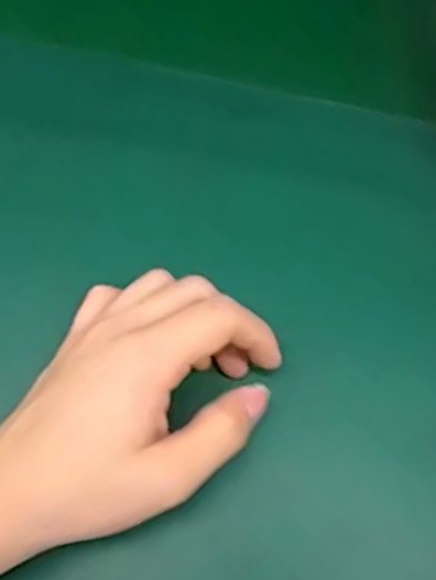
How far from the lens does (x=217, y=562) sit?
1.068 feet

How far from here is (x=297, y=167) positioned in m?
0.365

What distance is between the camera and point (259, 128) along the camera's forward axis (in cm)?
37.3

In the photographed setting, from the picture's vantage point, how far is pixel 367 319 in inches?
13.57

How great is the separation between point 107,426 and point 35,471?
0.031 metres

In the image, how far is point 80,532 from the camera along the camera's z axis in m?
0.257

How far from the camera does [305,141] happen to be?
36.4cm

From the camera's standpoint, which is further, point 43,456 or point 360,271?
point 360,271

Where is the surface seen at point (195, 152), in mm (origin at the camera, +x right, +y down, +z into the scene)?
(-12, -72, 381)

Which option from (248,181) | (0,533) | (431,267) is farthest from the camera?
(248,181)

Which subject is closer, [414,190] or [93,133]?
[414,190]

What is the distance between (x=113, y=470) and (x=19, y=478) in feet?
0.113

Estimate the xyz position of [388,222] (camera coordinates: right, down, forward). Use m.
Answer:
(0.083, -0.032, 0.346)

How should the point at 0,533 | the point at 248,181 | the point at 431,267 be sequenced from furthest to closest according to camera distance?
the point at 248,181 > the point at 431,267 > the point at 0,533

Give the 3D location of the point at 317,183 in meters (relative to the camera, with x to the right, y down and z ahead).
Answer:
(0.050, -0.053, 0.361)

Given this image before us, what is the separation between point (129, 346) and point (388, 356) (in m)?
0.138

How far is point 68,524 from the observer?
253mm

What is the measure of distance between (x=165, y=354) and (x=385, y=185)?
153 millimetres

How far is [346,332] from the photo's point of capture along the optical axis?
1.137 ft

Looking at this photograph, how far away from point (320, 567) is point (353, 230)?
0.531ft

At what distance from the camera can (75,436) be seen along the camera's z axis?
25.5 cm

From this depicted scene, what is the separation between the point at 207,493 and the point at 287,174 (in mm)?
165

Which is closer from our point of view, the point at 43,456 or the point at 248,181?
the point at 43,456
